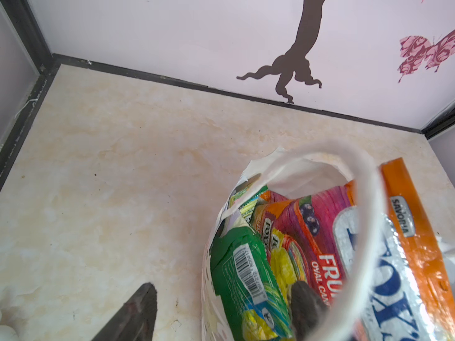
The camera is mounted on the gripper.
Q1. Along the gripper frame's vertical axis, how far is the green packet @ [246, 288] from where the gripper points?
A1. It's 0.041 m down.

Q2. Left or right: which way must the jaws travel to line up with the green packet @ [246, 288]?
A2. The green packet @ [246, 288]? right.

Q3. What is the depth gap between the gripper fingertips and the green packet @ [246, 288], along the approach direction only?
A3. I'd say 0.036 m.

